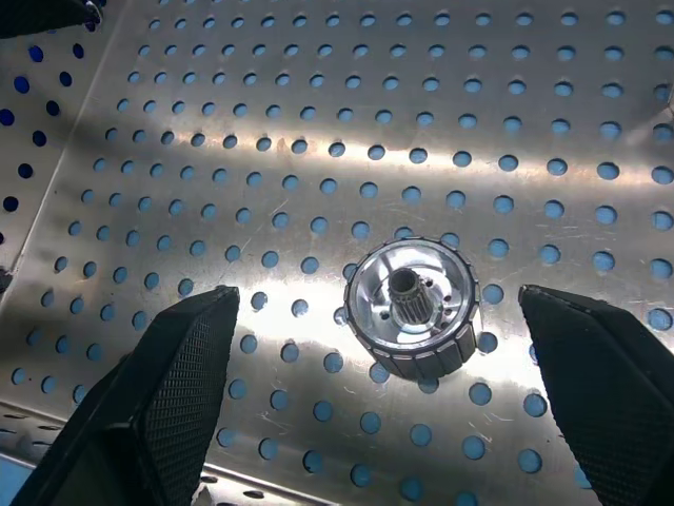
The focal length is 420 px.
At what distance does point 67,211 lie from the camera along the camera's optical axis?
229 millimetres

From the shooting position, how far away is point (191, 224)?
0.697 ft

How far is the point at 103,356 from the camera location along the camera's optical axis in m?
0.198

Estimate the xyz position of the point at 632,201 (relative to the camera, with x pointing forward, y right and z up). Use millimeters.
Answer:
(172, 127, 20)

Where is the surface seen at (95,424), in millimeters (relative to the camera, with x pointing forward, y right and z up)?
(57, -32, -24)

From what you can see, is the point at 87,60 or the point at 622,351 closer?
the point at 622,351

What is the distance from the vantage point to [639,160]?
0.177 m

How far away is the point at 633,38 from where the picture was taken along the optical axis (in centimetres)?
19.6

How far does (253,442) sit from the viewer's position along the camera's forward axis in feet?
0.571

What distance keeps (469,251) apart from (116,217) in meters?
0.180

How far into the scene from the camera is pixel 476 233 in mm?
183

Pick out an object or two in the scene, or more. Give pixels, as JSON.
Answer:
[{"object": "small ribbed silver metal roller", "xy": [412, 310]}]

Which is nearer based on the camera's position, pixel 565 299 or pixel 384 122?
pixel 565 299

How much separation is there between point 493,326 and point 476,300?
4.7cm

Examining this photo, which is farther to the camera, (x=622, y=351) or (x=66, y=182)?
(x=66, y=182)

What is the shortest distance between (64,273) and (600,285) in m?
0.252

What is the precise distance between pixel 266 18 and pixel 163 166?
109mm

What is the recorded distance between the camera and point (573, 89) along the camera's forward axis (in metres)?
0.194
